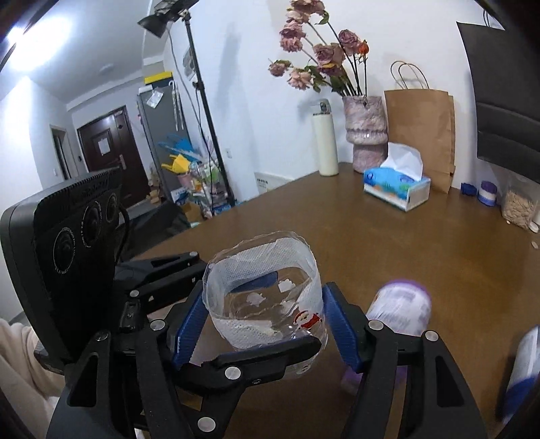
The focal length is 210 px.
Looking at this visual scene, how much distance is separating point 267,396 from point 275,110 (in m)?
1.095

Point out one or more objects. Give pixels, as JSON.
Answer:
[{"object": "purple-labelled container", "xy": [400, 309]}, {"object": "cup", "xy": [265, 297]}]

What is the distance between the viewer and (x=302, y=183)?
0.595 meters

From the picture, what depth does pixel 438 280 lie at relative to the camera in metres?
0.204

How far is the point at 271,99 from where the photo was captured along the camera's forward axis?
2.984 ft

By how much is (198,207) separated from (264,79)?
1458 millimetres

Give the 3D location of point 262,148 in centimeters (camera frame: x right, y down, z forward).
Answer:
(-2.6, -49.2, 119.9)

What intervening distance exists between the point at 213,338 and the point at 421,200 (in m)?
0.470

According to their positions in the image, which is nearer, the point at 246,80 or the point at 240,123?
the point at 246,80

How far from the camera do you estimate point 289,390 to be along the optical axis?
0.151 meters

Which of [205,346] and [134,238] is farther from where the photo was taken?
[134,238]

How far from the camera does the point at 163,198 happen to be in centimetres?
327.7

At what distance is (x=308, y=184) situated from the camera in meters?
0.574

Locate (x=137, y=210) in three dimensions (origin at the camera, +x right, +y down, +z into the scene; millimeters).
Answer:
(-2477, -366, 3421)

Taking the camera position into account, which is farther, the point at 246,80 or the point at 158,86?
the point at 158,86

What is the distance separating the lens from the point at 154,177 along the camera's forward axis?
3.545 m

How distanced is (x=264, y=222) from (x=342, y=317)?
14.11 inches

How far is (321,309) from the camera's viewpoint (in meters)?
0.104
